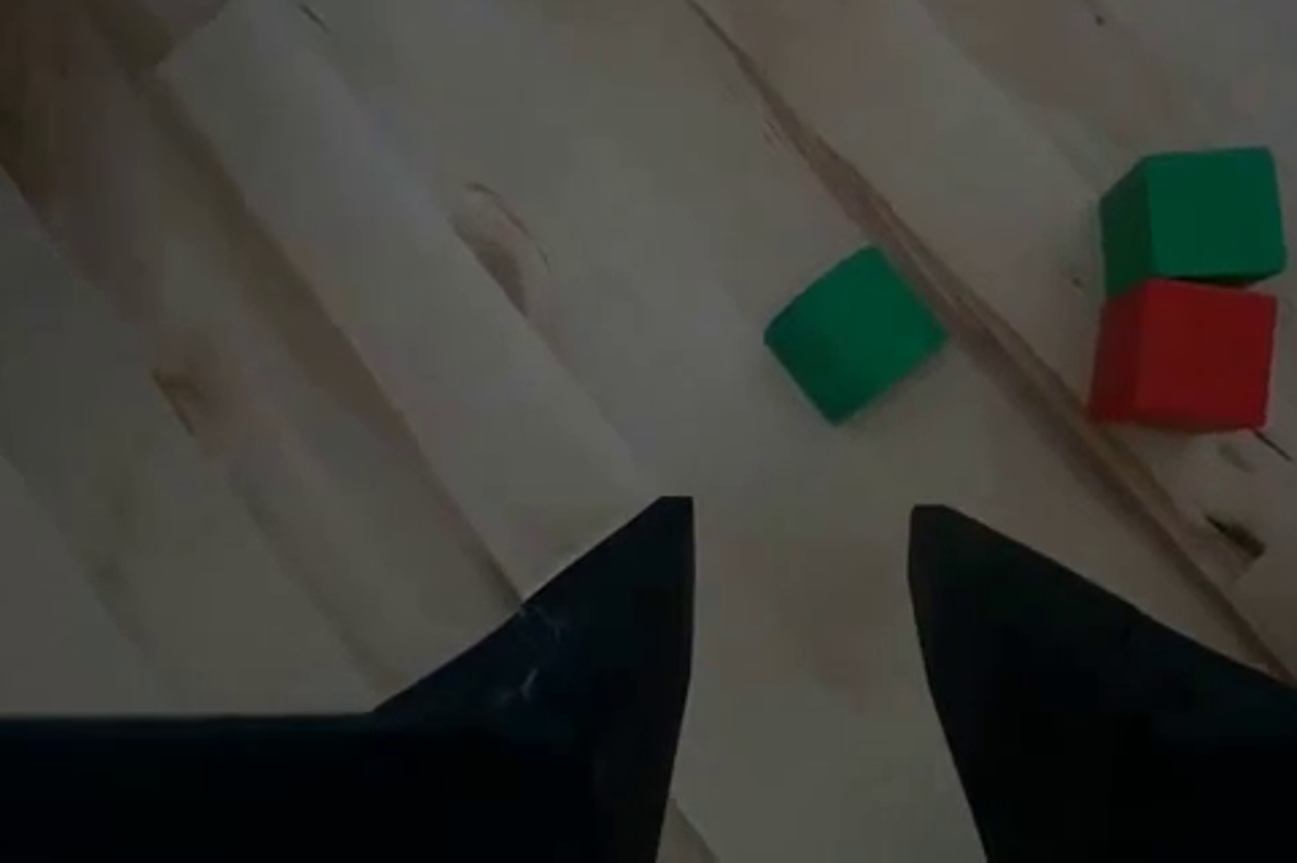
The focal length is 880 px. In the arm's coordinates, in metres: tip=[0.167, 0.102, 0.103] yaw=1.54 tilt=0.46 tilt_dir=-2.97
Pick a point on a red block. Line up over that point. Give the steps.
Red block: at (1190, 333)
Going straight down, the gripper lands at: (812, 493)
Error right in the image ≈ 0.085 m
Error up in the image ≈ 0.037 m
Image right, in the arm's axes = (cos(yaw), sin(yaw)) = (cos(1.54), sin(1.54)) = (0.031, 1.000)
Image up, in the arm's axes = (-sin(yaw), cos(yaw)) = (-1.000, 0.031)
Move = error right * image right + error up * image up = 0.085 * (0.031, 1.000) + 0.037 * (-1.000, 0.031) = (-0.034, 0.086) m
Goal = tip + move = (0.167, 0.102) + (-0.034, 0.086) = (0.133, 0.188) m
Distance to move = sqrt((-0.034)^2 + 0.086^2) = 0.092 m
Lined up already (within 0.02 m)? 0.092 >= 0.02, so no
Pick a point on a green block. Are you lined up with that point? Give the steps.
Green block: at (856, 335)
Going straight down, the gripper lands at: (812, 493)
Error right in the image ≈ 0.011 m
Error up in the image ≈ 0.038 m
Image right, in the arm's axes = (cos(yaw), sin(yaw)) = (cos(1.54), sin(1.54)) = (0.031, 1.000)
Image up, in the arm's axes = (-sin(yaw), cos(yaw)) = (-1.000, 0.031)
Move = error right * image right + error up * image up = 0.011 * (0.031, 1.000) + 0.038 * (-1.000, 0.031) = (-0.038, 0.012) m
Goal = tip + move = (0.167, 0.102) + (-0.038, 0.012) = (0.129, 0.114) m
Distance to move = sqrt((-0.038)^2 + 0.012^2) = 0.040 m
Lined up (within 0.02 m)? 0.040 >= 0.02, so no
